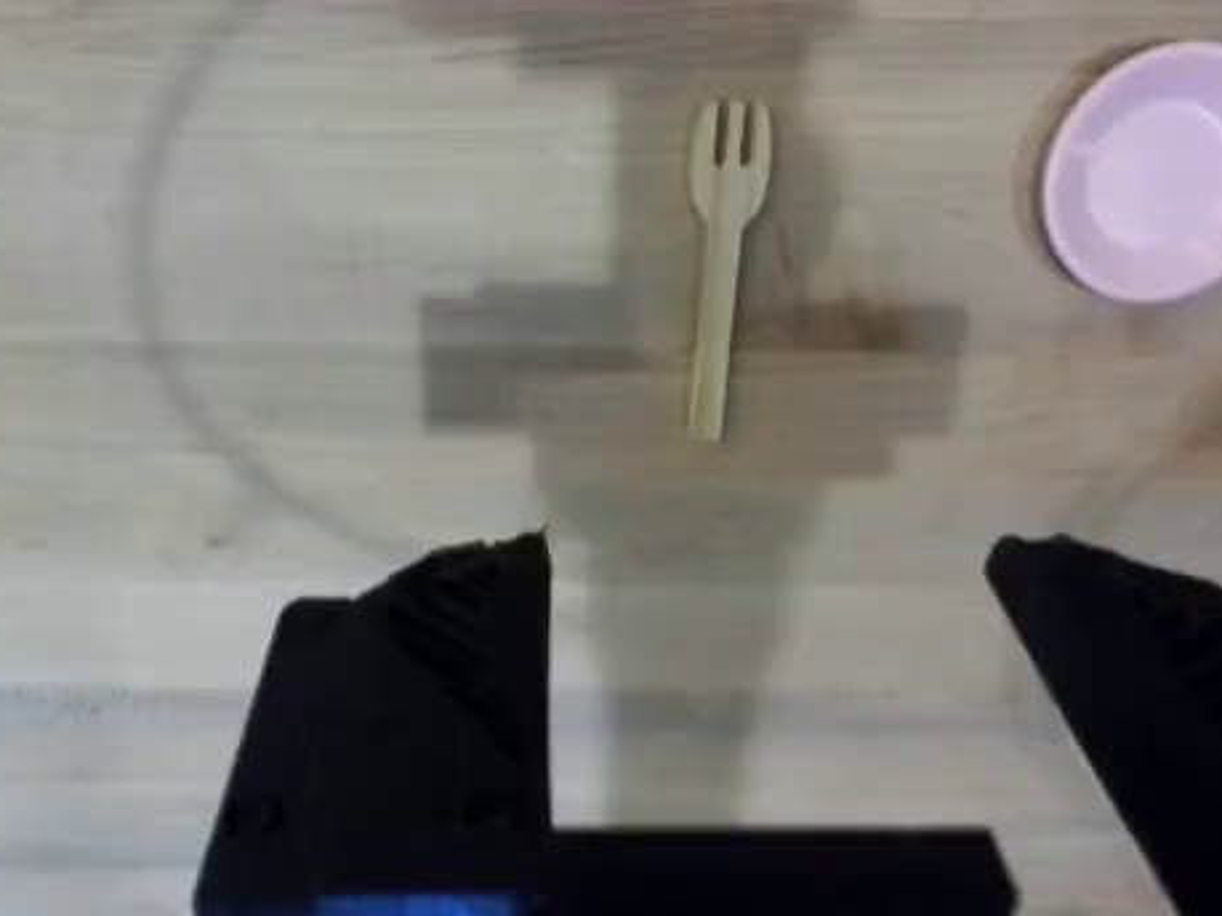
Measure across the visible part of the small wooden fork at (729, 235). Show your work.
Actual span: about 9.4 cm
Edges: (728, 384), (731, 102)
Apparent span = sqrt((731 - 728)^2 + (384 - 102)^2) = 282 px
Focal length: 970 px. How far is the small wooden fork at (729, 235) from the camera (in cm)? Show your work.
Distance = focal length * actual span / apparent span = 970 * 9.4 / 282 = 32.3 cm
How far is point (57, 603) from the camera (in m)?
0.38
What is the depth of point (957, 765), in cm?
40.4
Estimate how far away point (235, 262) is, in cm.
33.1
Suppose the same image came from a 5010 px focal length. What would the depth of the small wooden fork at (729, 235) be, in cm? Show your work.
Distance = focal length * actual span / apparent span = 5010 * 9.4 / 282 = 167.0 cm
